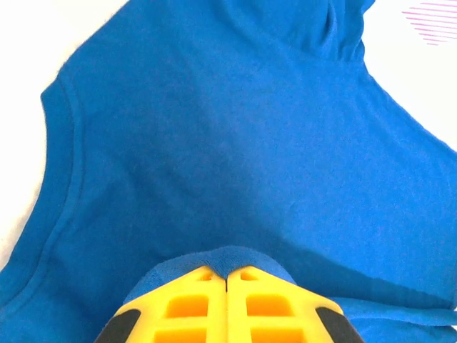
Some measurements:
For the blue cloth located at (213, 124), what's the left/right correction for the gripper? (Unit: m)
left by 0.010
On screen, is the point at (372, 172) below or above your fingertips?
above
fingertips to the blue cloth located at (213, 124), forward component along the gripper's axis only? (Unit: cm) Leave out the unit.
17.2
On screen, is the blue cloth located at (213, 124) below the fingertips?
no
